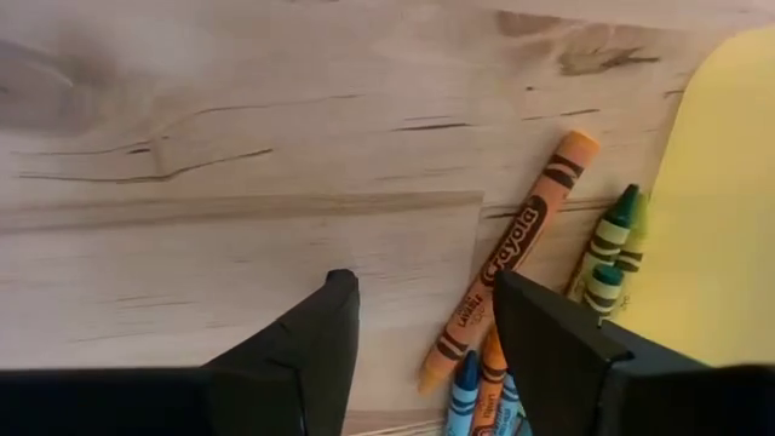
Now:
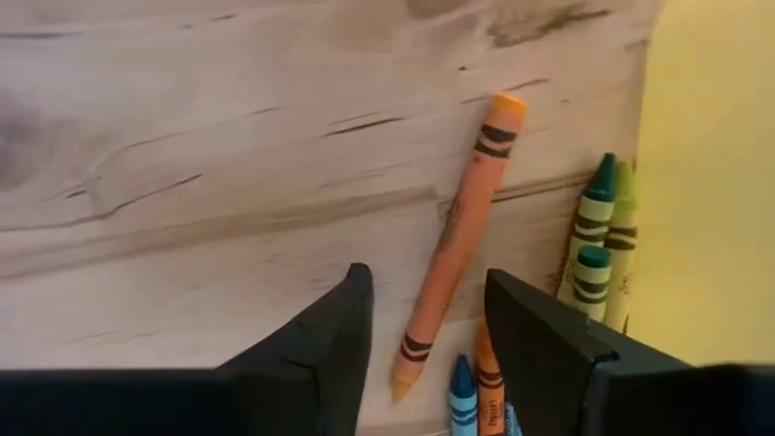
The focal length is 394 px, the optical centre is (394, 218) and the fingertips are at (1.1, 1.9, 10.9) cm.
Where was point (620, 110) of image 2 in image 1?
[649, 148]
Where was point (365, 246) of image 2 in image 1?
[410, 240]
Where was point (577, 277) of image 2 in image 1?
[589, 291]
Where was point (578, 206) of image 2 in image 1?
[595, 228]
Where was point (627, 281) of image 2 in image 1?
[627, 300]
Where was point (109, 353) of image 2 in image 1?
[140, 314]
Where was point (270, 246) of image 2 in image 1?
[321, 229]
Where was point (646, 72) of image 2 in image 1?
[675, 118]
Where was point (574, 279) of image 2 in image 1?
[585, 291]
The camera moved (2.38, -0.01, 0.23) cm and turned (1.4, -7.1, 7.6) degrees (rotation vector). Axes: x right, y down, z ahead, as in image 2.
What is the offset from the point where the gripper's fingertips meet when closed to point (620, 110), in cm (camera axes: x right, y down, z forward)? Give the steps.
Match in image 1: (649, 148)
Lens distortion: small
Without the rotation = (649, 148) rotated by (-1.4, 7.1, -7.6) degrees = (710, 112)
Shift in x = 710 − 620 = 90 px
Pixels from centre = 710 − 394 = 316 px
Depth = (focal length × move right − pixels from centre × move ahead) / shift = (394 × 2.38 − 316 × 0.23) / 90 = (937.72 − 72.68) / 90 = 865.04 / 90 = 9.6 cm
Right of the camera = (x − centre x) × depth / focal length = (620 − 394) × 9.6 / 394 = 5.5 cm
Down from the camera = (y − centre y) × depth / focal length = (110 − 218) × 9.6 / 394 = -2.6 cm
From the fingertips = (right, down, depth) − fingertips = (5.5, -2.6, 9.6) − (1.1, 1.9, 10.9) = (4.4, -4.5, -1.3) cm
Would closing now pinch that exact spot? no
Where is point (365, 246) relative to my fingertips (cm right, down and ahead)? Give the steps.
Match in image 1: (410, 240)
Lens distortion: small
Without the rotation = (410, 240) rotated by (-1.4, 7.1, -7.6) degrees = (463, 244)
Shift in x = 463 − 365 = 98 px
Pixels from centre = 463 − 394 = 69 px
Depth = (focal length × move right − pixels from centre × move ahead) / shift = (394 × 2.38 − 69 × 0.23) / 98 = (937.72 − 15.87) / 98 = 921.85 / 98 = 9.4 cm
Right of the camera = (x − centre x) × depth / focal length = (365 − 394) × 9.4 / 394 = -0.7 cm
Down from the camera = (y − centre y) × depth / focal length = (246 − 218) × 9.4 / 394 = 0.7 cm
From the fingertips = (right, down, depth) − fingertips = (-0.7, 0.7, 9.4) − (1.1, 1.9, 10.9) = (-1.8, -1.2, -1.5) cm
Would closing now pinch that exact spot? maybe
